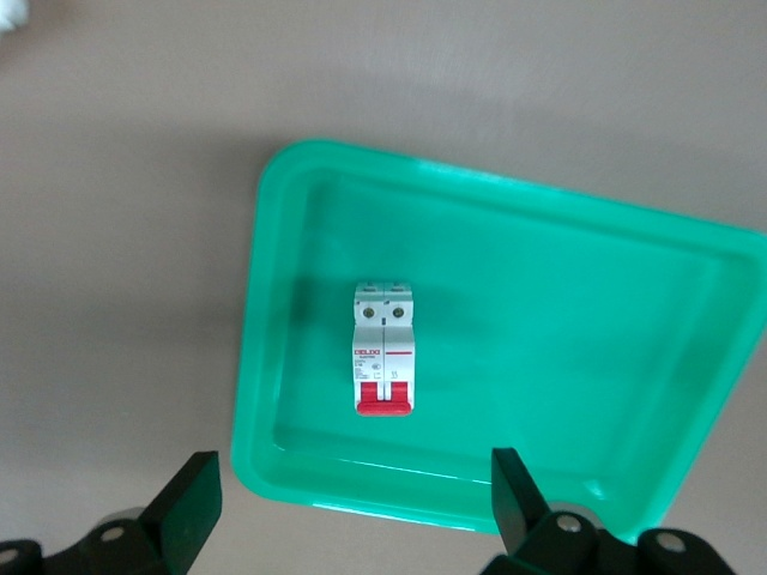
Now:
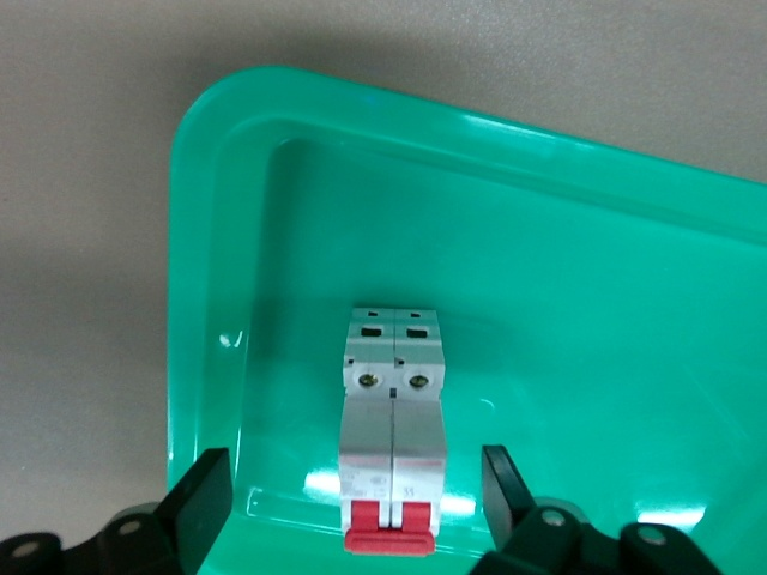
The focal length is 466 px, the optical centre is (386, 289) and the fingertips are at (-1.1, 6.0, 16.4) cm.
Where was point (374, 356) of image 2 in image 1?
[371, 299]
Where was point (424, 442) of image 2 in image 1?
[403, 342]
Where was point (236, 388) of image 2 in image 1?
[281, 342]
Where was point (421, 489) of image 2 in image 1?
[401, 372]
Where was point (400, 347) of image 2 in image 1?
[387, 295]
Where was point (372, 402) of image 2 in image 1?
[371, 327]
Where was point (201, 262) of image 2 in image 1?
[270, 253]
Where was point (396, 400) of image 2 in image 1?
[385, 326]
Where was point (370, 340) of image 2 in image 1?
[369, 293]
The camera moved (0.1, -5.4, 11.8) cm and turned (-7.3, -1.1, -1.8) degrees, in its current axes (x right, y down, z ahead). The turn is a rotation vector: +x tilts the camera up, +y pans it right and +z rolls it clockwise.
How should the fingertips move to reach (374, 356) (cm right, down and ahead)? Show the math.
Match in image 1: (371, 299)
Lens distortion: small
With the camera's turn undone = (371, 299) rotated by (7.3, 1.1, 1.8) degrees = (381, 239)
Parallax in y = 239 - 356 = -117 px
Pixels from centre = 239 - 289 = -50 px
Depth = (focal length · move down - pixels from centre · move ahead) / parallax = (466 · (-5.4) - (-50) · 11.8) / (-117) = (-2516.4 - (-590)) / (-117) = -1926.4 / (-117) = 16.5 cm
Right of the camera = (x - centre x) · depth / focal length = (374 - 386) · 16.5 / 466 = -0.4 cm
Down from the camera = (y - centre y) · depth / focal length = (356 - 289) · 16.5 / 466 = 2.4 cm
From the fingertips = (right, down, depth) - fingertips = (-0.4, 2.4, 16.5) - (-1.1, 6.0, 16.4) = (0.7, -3.6, 0.1) cm
Between the fingers? no
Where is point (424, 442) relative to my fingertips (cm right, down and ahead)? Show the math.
Match in image 1: (403, 342)
Lens distortion: small
With the camera's turn undone = (403, 342) rotated by (7.3, 1.1, 1.8) degrees = (411, 283)
Parallax in y = 283 - 442 = -159 px
Pixels from centre = 283 - 289 = -6 px
Depth = (focal length · move down - pixels from centre · move ahead) / parallax = (466 · (-5.4) - (-6) · 11.8) / (-159) = (-2516.4 - (-70.8)) / (-159) = -2445.6 / (-159) = 15.4 cm
Right of the camera = (x - centre x) · depth / focal length = (424 - 386) · 15.4 / 466 = 1.3 cm
Down from the camera = (y - centre y) · depth / focal length = (442 - 289) · 15.4 / 466 = 5.1 cm
From the fingertips = (right, down, depth) - fingertips = (1.3, 5.1, 15.4) - (-1.1, 6.0, 16.4) = (2.4, -0.9, -1.0) cm
Between the fingers? maybe
